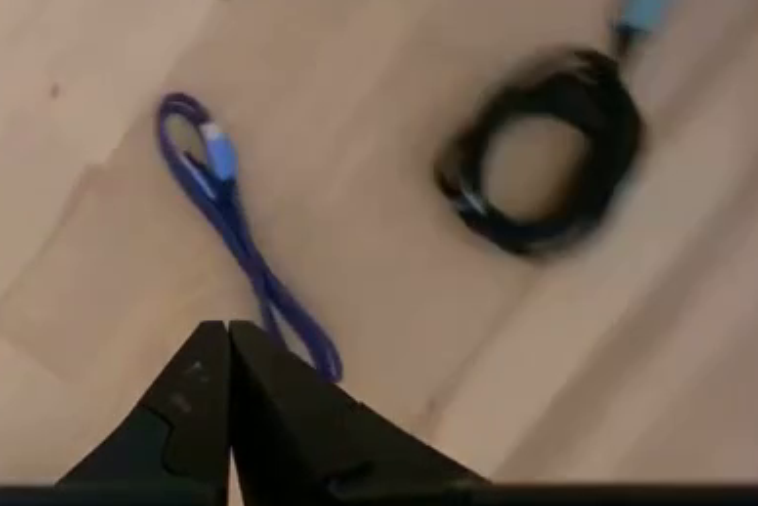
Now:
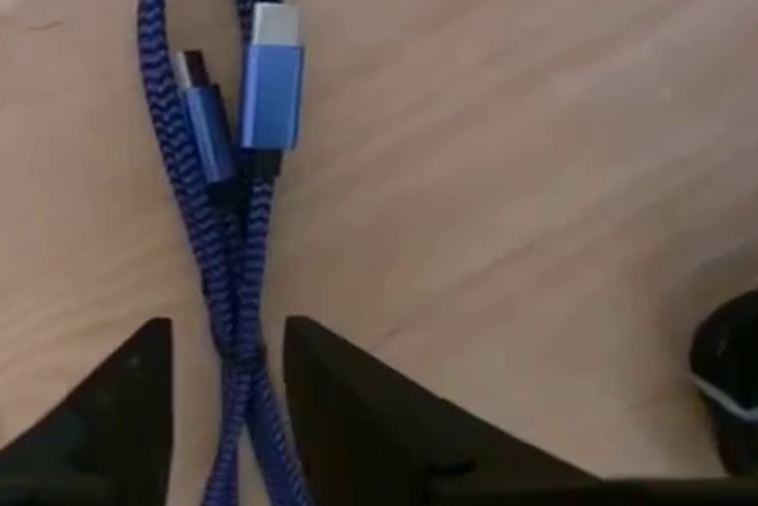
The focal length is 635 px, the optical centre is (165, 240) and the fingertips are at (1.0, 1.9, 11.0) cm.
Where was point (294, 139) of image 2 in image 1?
[238, 170]
